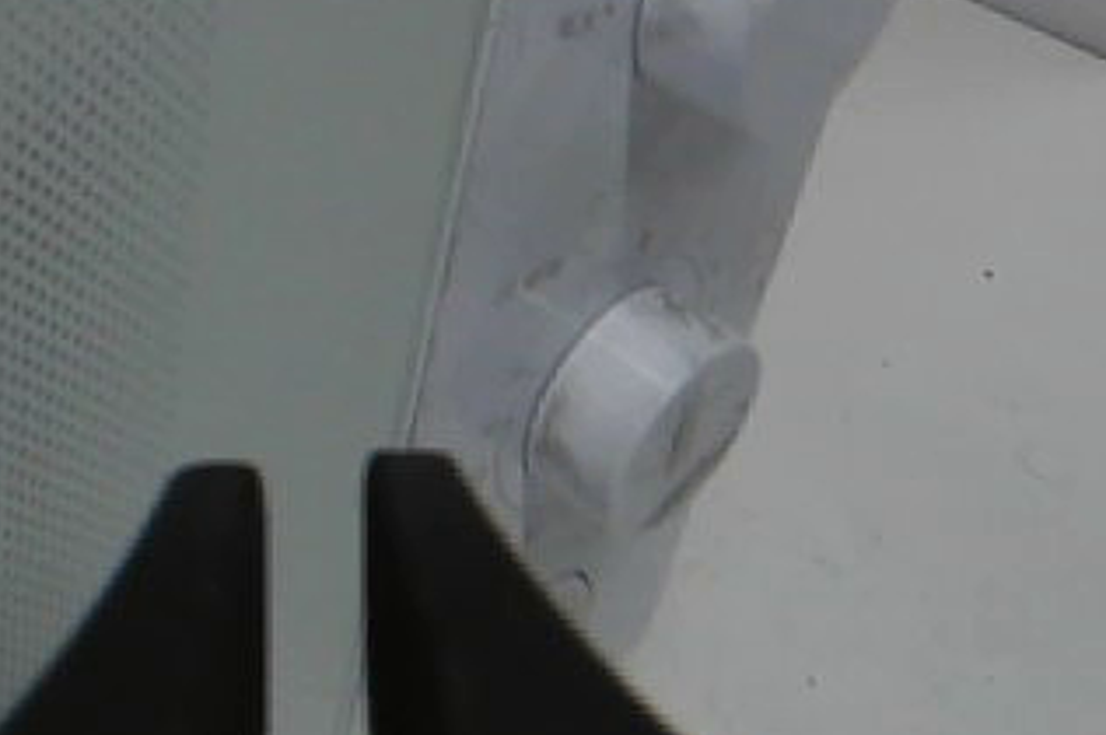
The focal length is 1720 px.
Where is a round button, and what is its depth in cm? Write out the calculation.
Pixel: (645, 404)
Edges: (577, 504), (700, 320)
Apparent size = sqrt((700 - 577)^2 + (504 - 320)^2) = 221 px
Real size: about 3.2 cm
Distance = focal length * real size / apparent size = 1720 * 3.2 / 221 = 24.9 cm
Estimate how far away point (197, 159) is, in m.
0.174
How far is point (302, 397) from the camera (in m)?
0.209
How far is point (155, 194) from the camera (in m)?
0.171
